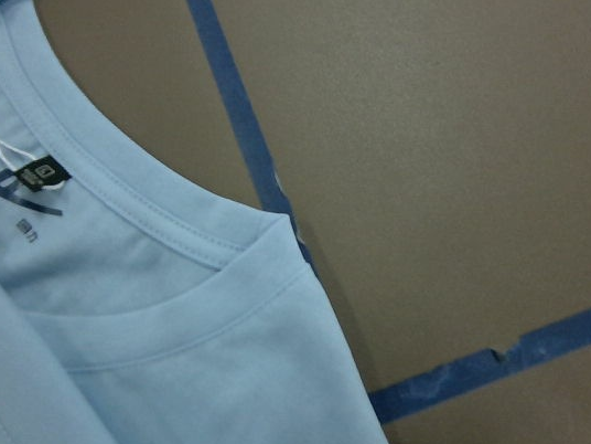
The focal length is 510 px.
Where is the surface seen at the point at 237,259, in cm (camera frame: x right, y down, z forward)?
(-2.0, 1.3, 17.7)

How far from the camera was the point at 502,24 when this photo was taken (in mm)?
199

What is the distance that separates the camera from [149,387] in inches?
6.66

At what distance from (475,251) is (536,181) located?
3.4 cm

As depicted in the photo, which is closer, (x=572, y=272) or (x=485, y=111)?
(x=572, y=272)

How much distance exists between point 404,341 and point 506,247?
4.8 cm

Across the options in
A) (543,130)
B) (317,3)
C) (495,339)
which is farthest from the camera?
(317,3)

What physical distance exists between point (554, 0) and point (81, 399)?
23.0cm

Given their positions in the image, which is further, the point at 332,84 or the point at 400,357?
the point at 332,84

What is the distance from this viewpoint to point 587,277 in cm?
16.6

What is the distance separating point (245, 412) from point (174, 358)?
0.030 meters

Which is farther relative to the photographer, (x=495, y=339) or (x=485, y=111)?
(x=485, y=111)

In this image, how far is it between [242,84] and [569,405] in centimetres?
16.0

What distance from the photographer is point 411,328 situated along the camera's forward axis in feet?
0.548

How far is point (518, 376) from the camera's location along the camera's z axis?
6.26 inches

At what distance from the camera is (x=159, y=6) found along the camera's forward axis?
219 mm

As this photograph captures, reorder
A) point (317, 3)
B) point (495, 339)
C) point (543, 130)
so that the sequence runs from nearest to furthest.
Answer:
point (495, 339) → point (543, 130) → point (317, 3)

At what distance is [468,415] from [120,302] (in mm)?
120

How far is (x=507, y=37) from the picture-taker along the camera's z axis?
0.197m

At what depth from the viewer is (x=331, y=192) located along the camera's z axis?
185mm

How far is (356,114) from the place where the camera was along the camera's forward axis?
0.193m

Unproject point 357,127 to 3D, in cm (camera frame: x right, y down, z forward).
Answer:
(2.4, -3.6, 19.2)

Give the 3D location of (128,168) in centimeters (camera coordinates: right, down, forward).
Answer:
(-6.4, -2.0, 19.5)
